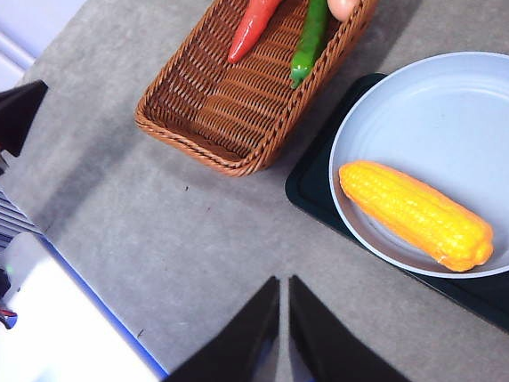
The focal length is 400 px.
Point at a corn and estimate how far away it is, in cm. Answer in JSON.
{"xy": [416, 213], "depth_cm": 29.4}
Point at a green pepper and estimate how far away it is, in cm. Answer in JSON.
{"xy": [311, 36], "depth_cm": 42.5}
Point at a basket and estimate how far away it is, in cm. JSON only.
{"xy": [230, 112], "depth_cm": 46.3}
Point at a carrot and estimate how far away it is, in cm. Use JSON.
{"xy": [258, 18], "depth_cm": 46.8}
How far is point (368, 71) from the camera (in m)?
0.423
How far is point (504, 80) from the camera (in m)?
0.339
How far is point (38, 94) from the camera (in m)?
0.384
